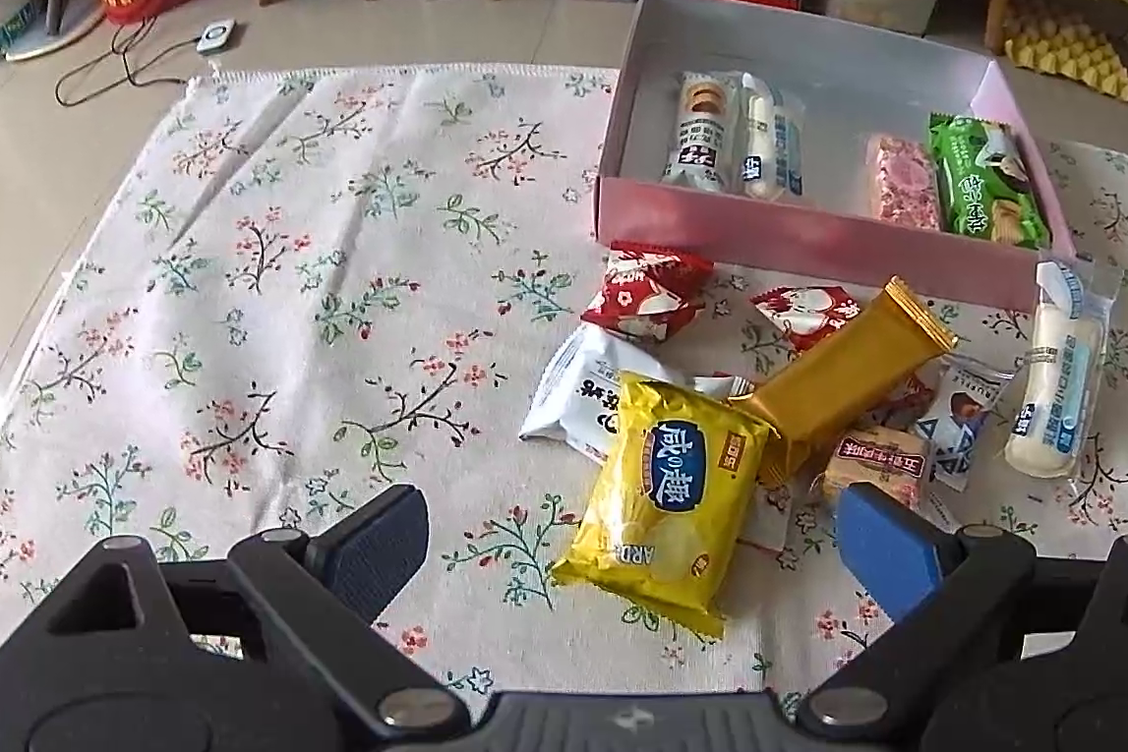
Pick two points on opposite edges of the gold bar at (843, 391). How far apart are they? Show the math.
Actual size ≈ 3.5 cm
Opposite edges: (810, 348), (862, 415)
Size in pixels = √((862 − 810)² + (415 − 348)²) = 85 px
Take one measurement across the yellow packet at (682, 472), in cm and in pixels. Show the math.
Actual size ≈ 8.0 cm
Opposite edges: (635, 603), (709, 398)
Size in pixels = √((709 − 635)² + (603 − 398)²) = 218 px
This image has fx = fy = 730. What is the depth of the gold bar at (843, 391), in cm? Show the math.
Depth = focal length × actual size ÷ size in pixels = 730 × 3.5 ÷ 85 = 30.1 cm
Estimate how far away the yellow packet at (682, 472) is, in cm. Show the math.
Depth = focal length × actual size ÷ size in pixels = 730 × 8.0 ÷ 218 = 26.8 cm
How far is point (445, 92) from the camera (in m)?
0.429
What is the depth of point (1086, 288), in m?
0.313
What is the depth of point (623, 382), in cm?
28.4
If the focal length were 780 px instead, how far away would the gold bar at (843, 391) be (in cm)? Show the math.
Depth = focal length × actual size ÷ size in pixels = 780 × 3.5 ÷ 85 = 32.1 cm
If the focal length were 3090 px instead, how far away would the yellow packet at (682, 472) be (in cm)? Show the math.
Depth = focal length × actual size ÷ size in pixels = 3090 × 8.0 ÷ 218 = 113.4 cm
